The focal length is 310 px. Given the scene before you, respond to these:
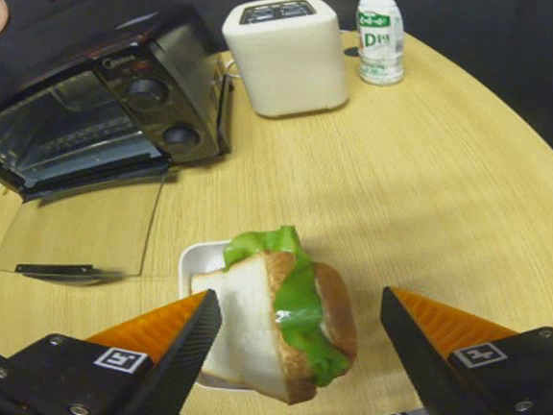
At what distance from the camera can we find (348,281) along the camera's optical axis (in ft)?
0.797

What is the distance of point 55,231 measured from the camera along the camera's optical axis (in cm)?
35.9

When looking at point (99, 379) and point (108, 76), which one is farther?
point (108, 76)

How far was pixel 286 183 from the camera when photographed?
1.016 feet

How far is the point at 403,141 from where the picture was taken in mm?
305

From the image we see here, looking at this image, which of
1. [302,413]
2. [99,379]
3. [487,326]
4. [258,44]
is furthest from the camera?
[258,44]

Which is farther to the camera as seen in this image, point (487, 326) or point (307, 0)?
point (307, 0)

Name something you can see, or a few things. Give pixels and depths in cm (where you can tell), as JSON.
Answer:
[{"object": "sandwich", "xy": [281, 310]}, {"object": "white toaster", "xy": [285, 58], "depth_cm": 28.6}, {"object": "round wooden table", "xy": [425, 157], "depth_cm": 28.8}, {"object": "toaster oven", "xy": [99, 110]}, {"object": "small white plate", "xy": [194, 264], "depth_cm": 24.7}, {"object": "small white bottle", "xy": [379, 34], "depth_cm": 31.2}]

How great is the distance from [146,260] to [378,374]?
24.4 centimetres

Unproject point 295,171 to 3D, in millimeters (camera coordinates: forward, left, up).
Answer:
(316, -19, 42)

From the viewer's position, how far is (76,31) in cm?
50.0

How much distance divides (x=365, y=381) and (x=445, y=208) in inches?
7.17

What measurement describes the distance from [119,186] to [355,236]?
0.293 meters

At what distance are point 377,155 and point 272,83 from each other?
0.144m

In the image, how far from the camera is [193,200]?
1.071ft

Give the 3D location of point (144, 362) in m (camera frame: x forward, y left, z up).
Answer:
(0.079, 0.041, -0.055)

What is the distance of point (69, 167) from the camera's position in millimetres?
377

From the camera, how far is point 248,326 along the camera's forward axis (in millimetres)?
137
